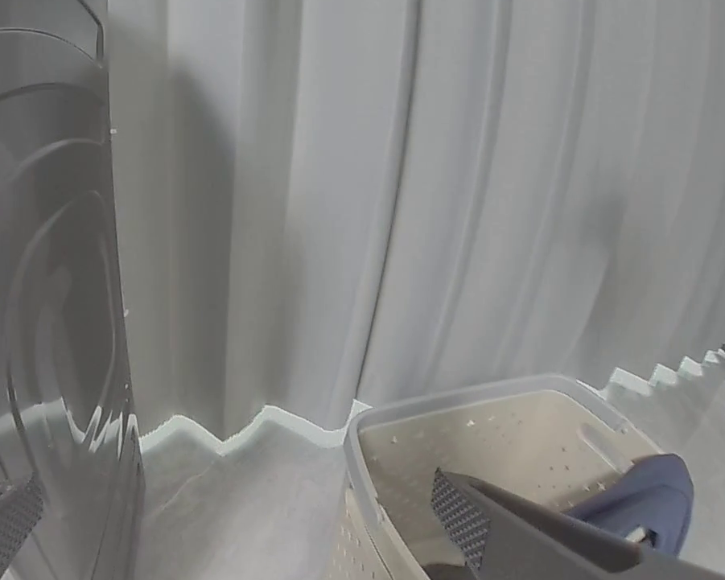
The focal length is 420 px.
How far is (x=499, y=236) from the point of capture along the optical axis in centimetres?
88.8

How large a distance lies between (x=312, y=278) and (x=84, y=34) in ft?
1.86

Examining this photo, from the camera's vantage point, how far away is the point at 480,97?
0.68 meters

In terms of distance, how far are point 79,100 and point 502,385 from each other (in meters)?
0.60

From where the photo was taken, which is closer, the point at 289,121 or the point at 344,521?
the point at 344,521

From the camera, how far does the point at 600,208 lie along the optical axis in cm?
91.9

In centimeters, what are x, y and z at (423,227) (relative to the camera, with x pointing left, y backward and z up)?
(-11.6, -80.2, 11.5)

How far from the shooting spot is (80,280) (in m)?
0.31

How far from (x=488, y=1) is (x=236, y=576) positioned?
1007 millimetres

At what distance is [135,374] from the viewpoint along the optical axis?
67.6 centimetres

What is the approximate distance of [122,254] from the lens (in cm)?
57.5

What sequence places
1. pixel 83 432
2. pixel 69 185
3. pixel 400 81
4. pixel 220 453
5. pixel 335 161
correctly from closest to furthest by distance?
pixel 69 185 → pixel 83 432 → pixel 400 81 → pixel 335 161 → pixel 220 453

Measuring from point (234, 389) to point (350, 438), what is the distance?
0.41 m

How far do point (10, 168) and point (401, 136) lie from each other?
0.59 metres

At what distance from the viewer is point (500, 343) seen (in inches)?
38.15

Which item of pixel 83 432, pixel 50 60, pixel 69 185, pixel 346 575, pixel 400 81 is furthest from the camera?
pixel 400 81

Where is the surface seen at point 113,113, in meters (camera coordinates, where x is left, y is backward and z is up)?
(0.336, -0.483, 0.253)

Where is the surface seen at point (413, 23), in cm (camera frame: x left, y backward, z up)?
(-10.1, -60.0, 40.7)

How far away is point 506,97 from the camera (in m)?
0.79

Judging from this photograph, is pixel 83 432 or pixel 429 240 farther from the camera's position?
pixel 429 240

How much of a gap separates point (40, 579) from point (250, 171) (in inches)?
22.54

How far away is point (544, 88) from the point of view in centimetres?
76.1

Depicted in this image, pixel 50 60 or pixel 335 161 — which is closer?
pixel 50 60
